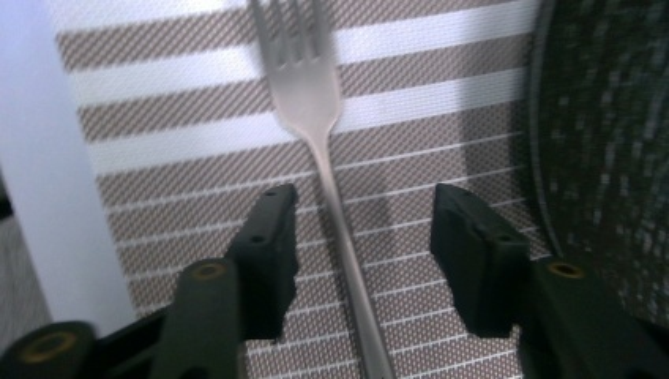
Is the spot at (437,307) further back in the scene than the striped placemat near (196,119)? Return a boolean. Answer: True
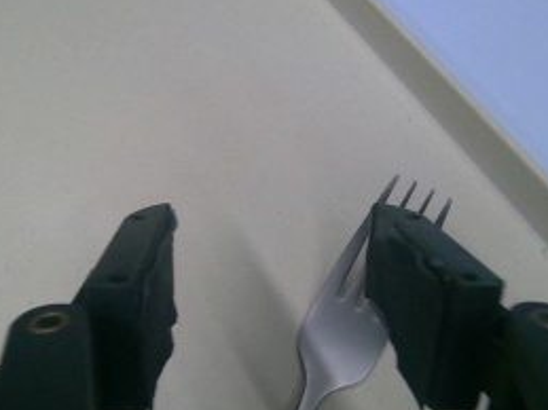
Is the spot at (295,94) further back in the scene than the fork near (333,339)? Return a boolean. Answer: True
